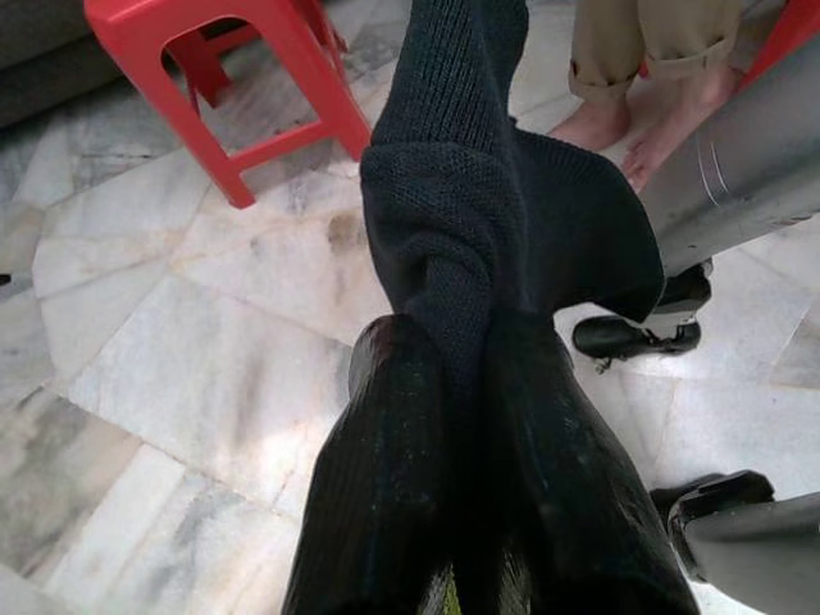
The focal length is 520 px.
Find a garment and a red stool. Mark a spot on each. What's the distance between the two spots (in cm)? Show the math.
Garment: at (682, 37), depth ≈ 66.0 cm
Red stool: at (135, 31), depth ≈ 73.0 cm
Difference across the image ≈ 73.7 cm
Depth difference = 73.0 - 66.0 = 7.0 cm
Distance = √(difference across the image² + depth difference²) = √(73.7² + 7.0²) = 74.0 cm
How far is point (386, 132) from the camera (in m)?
0.10
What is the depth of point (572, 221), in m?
0.13
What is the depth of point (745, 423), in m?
0.75
